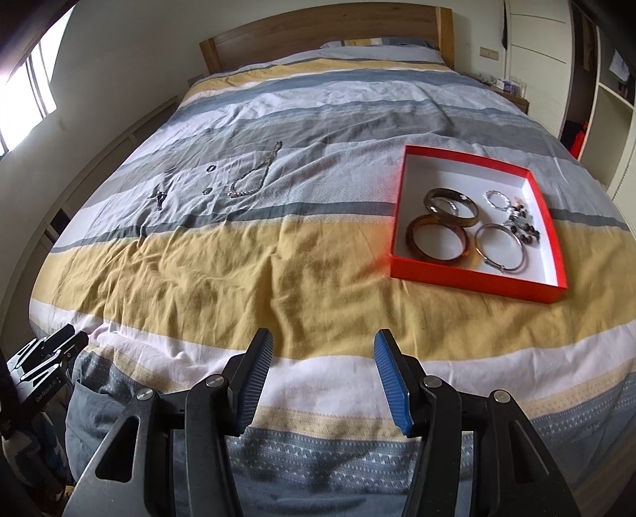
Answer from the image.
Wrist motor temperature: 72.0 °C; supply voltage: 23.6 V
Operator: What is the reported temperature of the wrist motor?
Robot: The wrist motor temperature is reported as 72.0 °C.
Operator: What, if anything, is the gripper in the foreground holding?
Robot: Nothing; it is empty
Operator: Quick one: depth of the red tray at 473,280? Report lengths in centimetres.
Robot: About 20.2 cm.
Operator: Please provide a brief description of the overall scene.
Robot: The photo shows a bedroom with a wooden-framed bed covered in striped bedding of grey, white and yellow. An open box with a red rim and a white interior rests on the bed and contains several bangles and other jewellery, while a few more small pieces of jewellery lie directly on the cover. Black gripper fingers are visible in the foreground.
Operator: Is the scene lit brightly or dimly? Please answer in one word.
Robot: Brightly
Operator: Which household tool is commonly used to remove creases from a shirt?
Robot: A clothes iron
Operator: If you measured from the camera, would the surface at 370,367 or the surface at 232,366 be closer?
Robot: The surface at 232,366.
